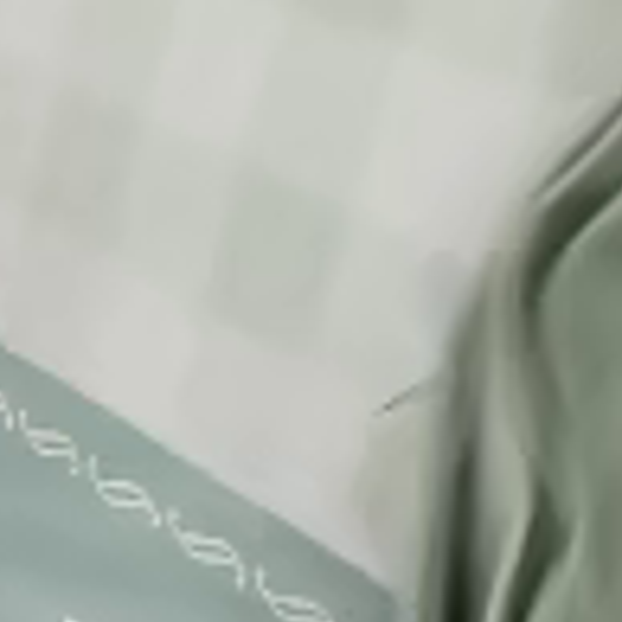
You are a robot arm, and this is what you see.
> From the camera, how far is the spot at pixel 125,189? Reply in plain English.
By my estimate, the spot at pixel 125,189 is 423 millimeters from the camera.
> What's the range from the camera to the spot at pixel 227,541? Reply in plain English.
The distance between the camera and the spot at pixel 227,541 comes out to 394 millimeters.
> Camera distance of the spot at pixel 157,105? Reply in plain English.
The distance from the camera to the spot at pixel 157,105 is 413 millimeters.
